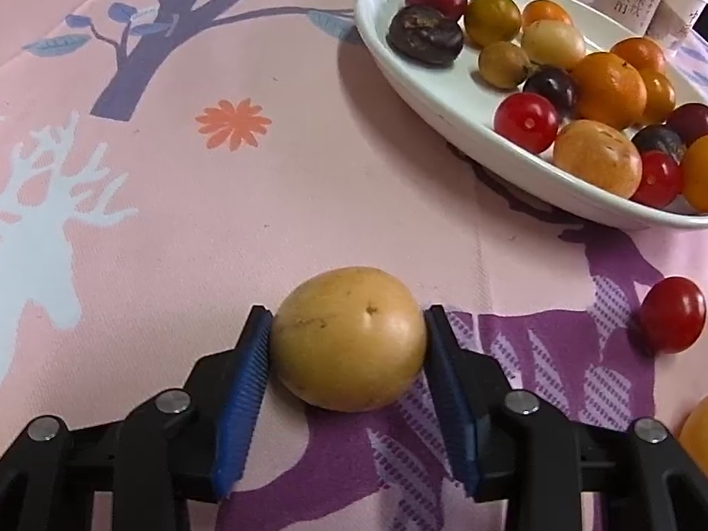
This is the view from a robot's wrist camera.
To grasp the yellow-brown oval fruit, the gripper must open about 38 millimetres.
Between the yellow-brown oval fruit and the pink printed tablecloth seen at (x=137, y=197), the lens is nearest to the yellow-brown oval fruit.
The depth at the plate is 163 millimetres.
